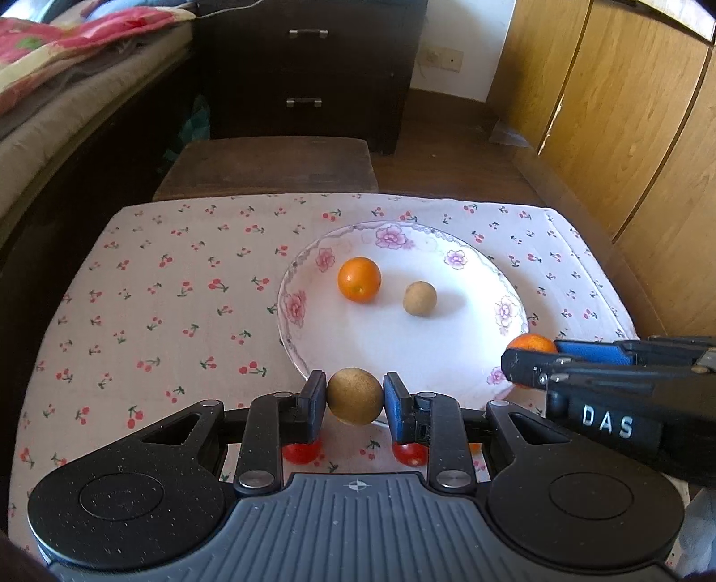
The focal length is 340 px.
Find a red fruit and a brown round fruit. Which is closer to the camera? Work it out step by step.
Red fruit: at (414, 455), depth ≈ 18.1 cm
Brown round fruit: at (354, 395), depth ≈ 13.7 cm
Comparison: 13.7 < 18.1
Closer: brown round fruit
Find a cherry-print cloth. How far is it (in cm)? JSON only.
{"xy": [165, 320], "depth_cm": 23.6}
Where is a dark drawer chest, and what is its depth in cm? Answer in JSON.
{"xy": [287, 67], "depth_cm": 67.6}
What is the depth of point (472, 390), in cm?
21.6
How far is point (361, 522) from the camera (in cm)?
4.9
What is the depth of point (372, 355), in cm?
23.6
